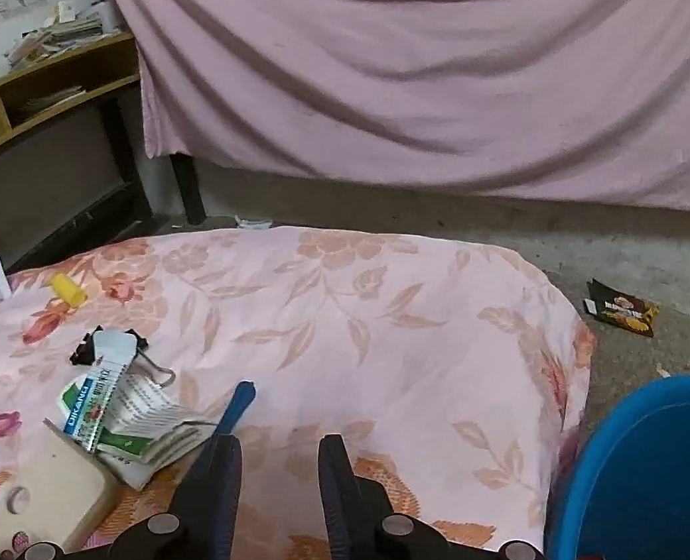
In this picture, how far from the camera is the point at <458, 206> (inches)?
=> 41.2in
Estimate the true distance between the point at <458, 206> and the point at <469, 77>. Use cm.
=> 36.0cm
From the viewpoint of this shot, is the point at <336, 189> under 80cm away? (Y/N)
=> N
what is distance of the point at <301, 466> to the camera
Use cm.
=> 14.1cm
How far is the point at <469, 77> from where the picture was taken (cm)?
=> 78.1cm
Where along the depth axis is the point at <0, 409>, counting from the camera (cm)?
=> 15.2cm
